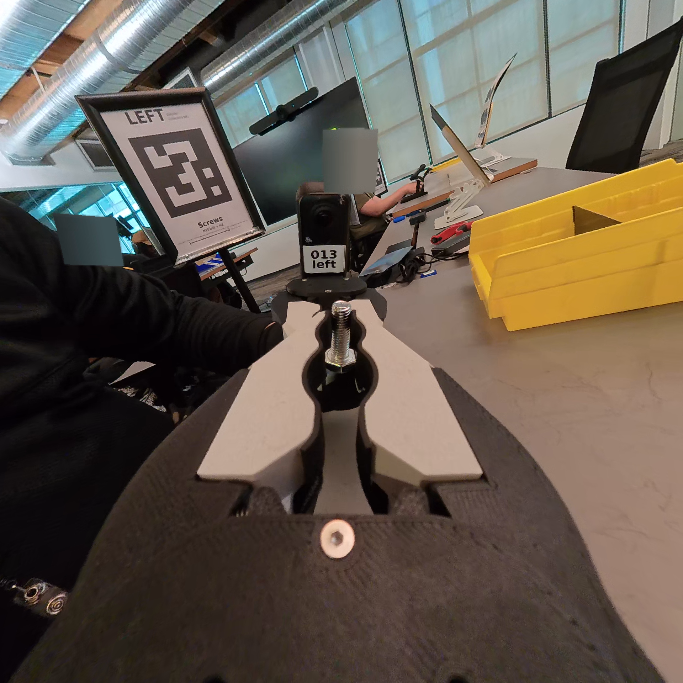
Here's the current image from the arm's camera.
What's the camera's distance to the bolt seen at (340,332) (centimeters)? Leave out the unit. 14.5
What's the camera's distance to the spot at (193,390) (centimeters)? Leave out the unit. 143.4
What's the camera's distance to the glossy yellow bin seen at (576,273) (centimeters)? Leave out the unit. 29.6
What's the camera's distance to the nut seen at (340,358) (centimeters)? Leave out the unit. 15.2
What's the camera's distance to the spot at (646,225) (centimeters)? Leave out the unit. 25.7
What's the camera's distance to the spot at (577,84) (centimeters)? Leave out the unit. 360.4
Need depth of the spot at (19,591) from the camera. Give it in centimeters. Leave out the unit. 20.4
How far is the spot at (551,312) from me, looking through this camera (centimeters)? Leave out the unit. 32.8
